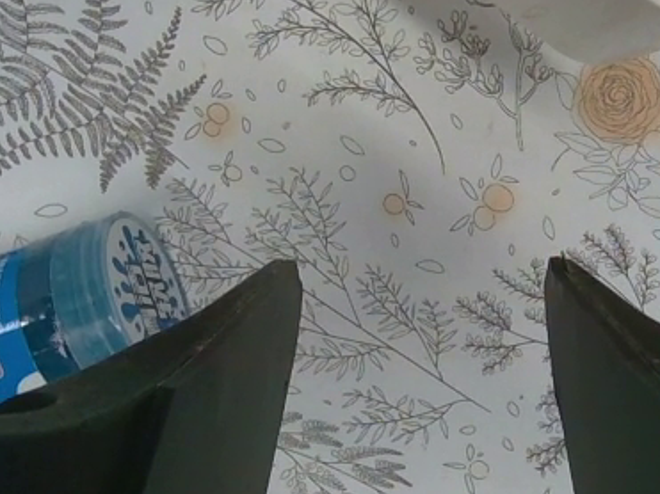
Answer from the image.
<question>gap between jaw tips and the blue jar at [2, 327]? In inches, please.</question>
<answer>Roughly 5.8 in.</answer>
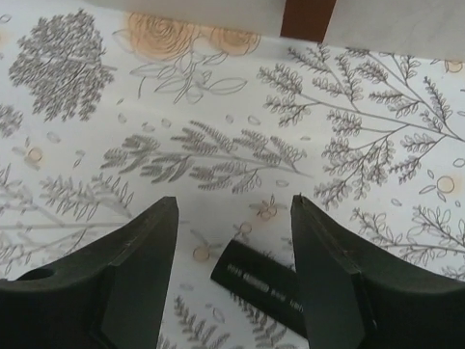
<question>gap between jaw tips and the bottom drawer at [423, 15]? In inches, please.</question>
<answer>Roughly 4.5 in.</answer>
